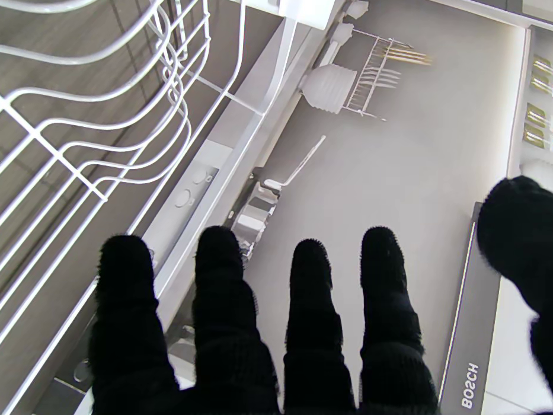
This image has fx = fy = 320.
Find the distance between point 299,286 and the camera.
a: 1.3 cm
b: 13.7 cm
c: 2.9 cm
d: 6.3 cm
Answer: b
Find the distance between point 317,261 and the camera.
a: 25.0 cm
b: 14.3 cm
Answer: b
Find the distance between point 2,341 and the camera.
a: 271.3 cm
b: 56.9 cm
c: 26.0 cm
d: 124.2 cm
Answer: c
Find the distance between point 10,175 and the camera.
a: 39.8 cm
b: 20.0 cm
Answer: b
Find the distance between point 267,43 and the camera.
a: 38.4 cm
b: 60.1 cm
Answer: b
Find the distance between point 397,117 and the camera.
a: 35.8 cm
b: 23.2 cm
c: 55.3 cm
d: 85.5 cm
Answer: c
